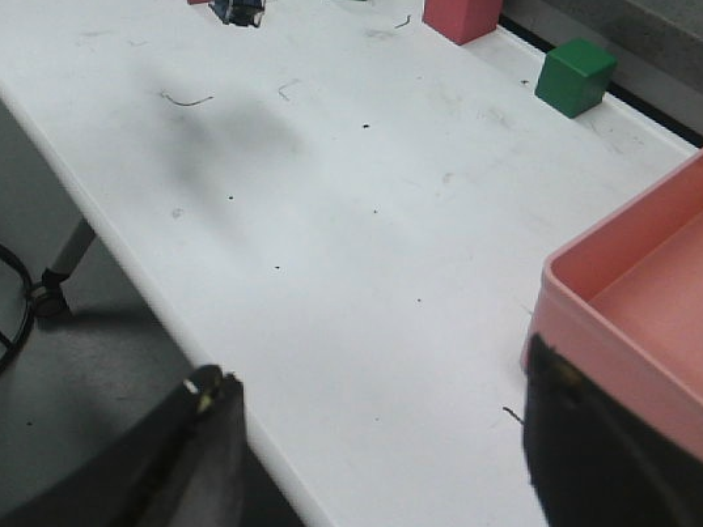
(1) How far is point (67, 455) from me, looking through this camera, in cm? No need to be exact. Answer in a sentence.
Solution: From the viewpoint of this photo, point (67, 455) is 115 centimetres away.
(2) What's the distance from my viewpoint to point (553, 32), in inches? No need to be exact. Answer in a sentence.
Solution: Relative to the camera, point (553, 32) sits at a depth of 26 inches.
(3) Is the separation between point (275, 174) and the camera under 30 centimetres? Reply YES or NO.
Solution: NO
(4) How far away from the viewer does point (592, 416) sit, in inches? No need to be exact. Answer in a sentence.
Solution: The camera is separated from point (592, 416) by 3 inches.
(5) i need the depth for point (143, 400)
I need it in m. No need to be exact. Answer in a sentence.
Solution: Point (143, 400) is at a depth of 1.22 metres.
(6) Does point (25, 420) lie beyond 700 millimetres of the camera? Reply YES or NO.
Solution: YES
